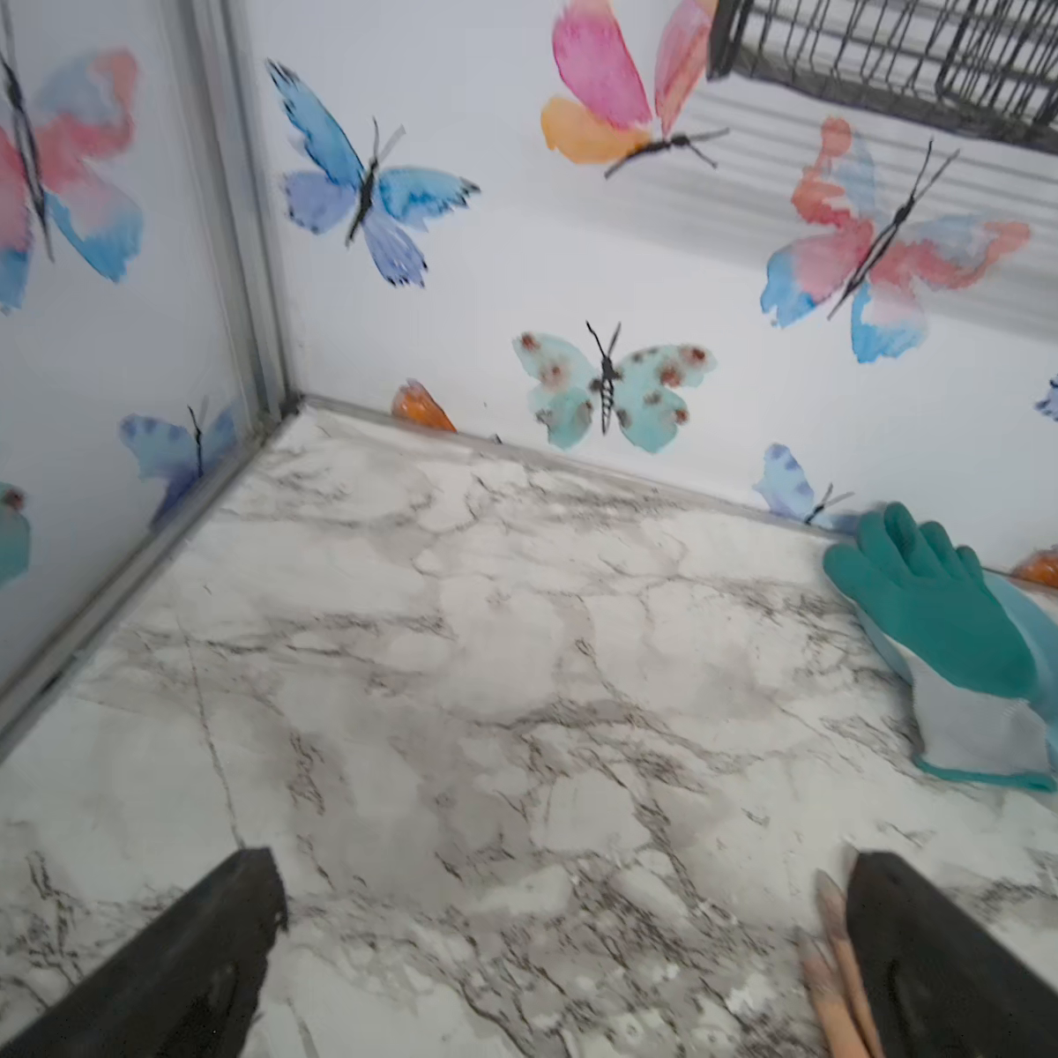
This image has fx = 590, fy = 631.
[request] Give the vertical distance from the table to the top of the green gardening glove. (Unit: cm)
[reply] 3.4
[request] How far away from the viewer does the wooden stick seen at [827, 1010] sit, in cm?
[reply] 24.6
